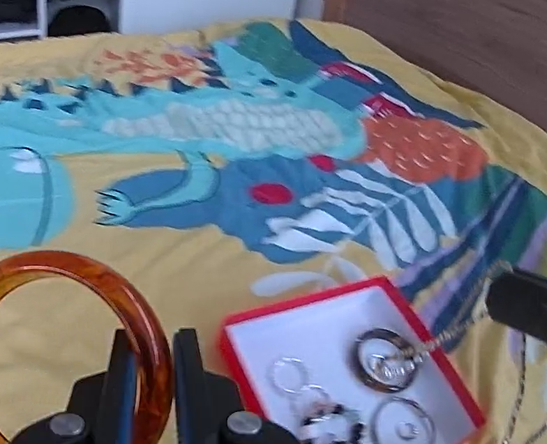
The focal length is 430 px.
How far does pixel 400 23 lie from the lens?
1.223 m

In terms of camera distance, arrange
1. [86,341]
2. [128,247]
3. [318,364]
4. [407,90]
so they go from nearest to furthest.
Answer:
[86,341], [318,364], [128,247], [407,90]

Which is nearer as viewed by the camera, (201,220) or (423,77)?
(201,220)

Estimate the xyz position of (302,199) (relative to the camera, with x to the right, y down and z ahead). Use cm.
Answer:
(4.2, -3.1, 61.2)

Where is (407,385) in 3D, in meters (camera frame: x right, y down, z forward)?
(0.146, 0.161, 0.404)

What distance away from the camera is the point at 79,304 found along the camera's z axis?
15.13 inches

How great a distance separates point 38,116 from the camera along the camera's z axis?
64.7 centimetres

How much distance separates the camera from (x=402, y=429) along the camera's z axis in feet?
1.200

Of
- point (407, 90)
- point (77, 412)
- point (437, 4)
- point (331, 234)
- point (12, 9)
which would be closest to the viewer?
point (77, 412)

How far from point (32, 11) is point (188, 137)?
3.663ft

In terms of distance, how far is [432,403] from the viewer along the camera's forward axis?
1.279 feet

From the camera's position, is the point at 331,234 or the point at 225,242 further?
the point at 331,234

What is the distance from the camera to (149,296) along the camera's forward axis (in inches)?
16.36

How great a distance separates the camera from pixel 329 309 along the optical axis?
0.450 metres

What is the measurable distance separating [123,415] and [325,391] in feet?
1.102

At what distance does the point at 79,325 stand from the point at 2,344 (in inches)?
3.06

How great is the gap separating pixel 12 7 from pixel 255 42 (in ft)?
3.085

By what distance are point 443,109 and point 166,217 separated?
0.646m

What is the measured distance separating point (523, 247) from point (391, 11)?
97.0 centimetres

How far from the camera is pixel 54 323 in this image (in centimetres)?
35.7

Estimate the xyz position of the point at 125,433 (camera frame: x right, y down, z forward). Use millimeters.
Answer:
(-27, 43, 74)

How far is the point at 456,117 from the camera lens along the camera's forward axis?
0.796 meters

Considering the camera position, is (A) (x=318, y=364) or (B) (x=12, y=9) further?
(B) (x=12, y=9)
